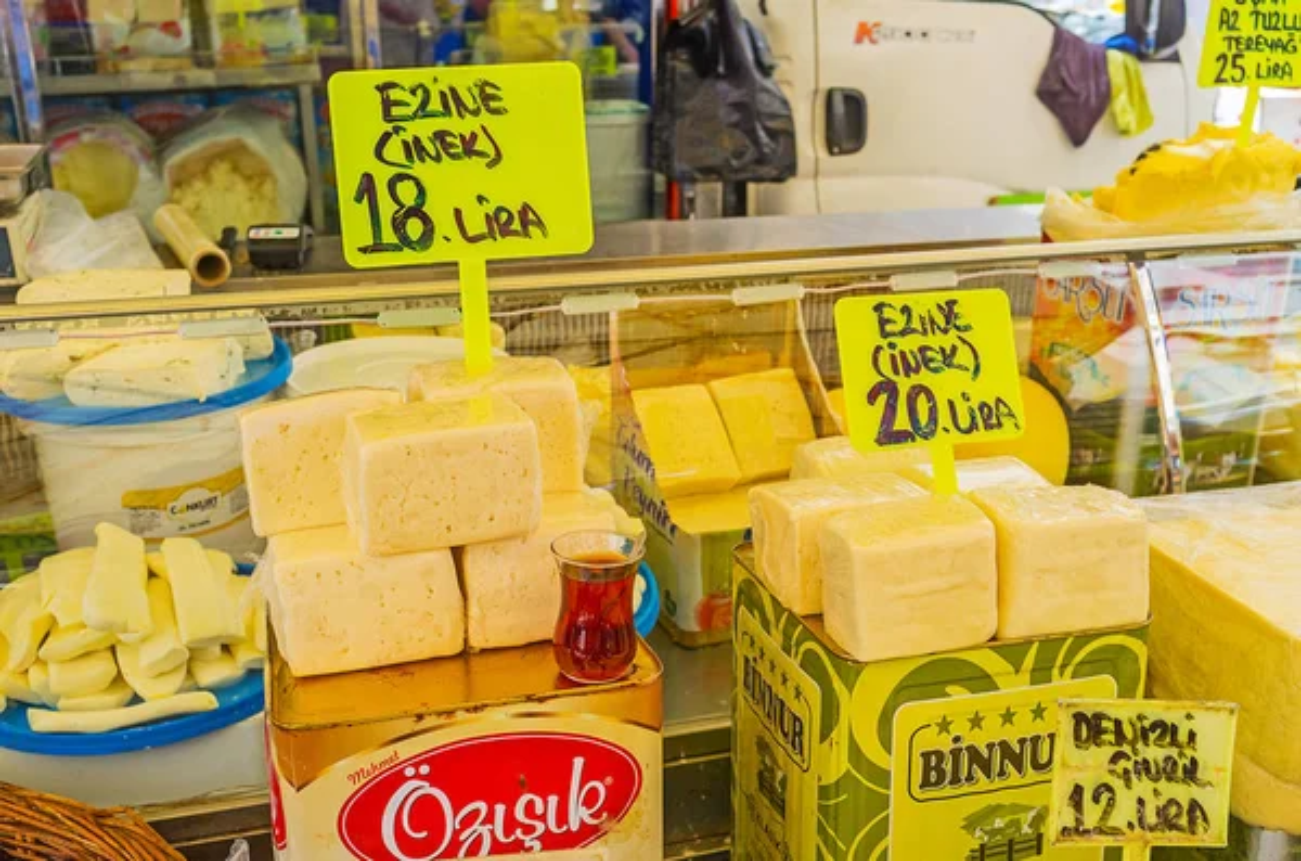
depth from camera for the yellow cheese block near (803, 528)
Answer in inches. Tell me briefly.
44.5 inches from the camera.
Give me the direct distance from the yellow soft cheese near (441, 473) to the yellow cheese block near (803, 528). Answer in inches. Tell me briefly.
Approximately 8.2 inches.
Does the spot at (1258, 391) or the spot at (599, 593) sit farther from the camera? Answer in a sentence.
The spot at (1258, 391) is the farther one.
Is the yellow soft cheese near (441, 473) at less than 90 inches from the camera? Yes or no?
Yes
What's the depth to the spot at (1009, 643) (inches)? Tell me briefly.
Looks like 43.6 inches.
distance from camera to the spot at (903, 432) (inches)? Answer in a sentence.
I'd estimate 45.0 inches.
